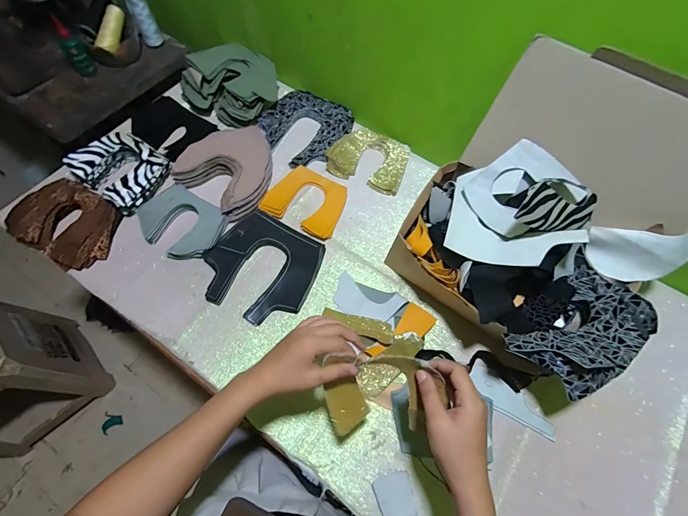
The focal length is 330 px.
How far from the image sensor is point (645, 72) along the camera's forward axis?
0.415 meters

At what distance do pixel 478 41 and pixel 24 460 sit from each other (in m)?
1.618

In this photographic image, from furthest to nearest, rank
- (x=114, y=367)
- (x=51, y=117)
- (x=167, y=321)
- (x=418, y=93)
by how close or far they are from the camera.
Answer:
(x=114, y=367), (x=51, y=117), (x=418, y=93), (x=167, y=321)

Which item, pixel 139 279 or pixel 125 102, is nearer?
pixel 139 279

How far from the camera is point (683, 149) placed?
439 millimetres

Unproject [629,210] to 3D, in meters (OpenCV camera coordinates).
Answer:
(0.410, -0.067, 0.493)

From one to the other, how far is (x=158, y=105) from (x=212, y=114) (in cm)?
10.8

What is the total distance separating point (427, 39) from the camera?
0.548 m

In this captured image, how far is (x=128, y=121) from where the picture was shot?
27.05 inches

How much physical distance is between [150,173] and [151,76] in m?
0.351

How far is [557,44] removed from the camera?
0.447m

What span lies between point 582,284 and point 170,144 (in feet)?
2.619

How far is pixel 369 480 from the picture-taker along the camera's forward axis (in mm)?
458

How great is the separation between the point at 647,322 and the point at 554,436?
206 millimetres

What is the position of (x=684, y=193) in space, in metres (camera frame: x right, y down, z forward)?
(0.446, -0.083, 0.453)

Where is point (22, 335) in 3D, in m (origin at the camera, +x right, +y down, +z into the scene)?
(-0.910, 0.219, 0.902)

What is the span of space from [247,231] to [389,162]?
1.073 ft

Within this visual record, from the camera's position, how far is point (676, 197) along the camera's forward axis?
45.9cm

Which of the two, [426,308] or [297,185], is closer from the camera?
[426,308]

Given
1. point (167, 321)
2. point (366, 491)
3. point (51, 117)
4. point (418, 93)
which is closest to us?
point (366, 491)

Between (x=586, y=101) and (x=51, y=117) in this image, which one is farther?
(x=51, y=117)

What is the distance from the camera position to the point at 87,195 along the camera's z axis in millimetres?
590

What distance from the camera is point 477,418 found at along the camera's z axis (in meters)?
0.314
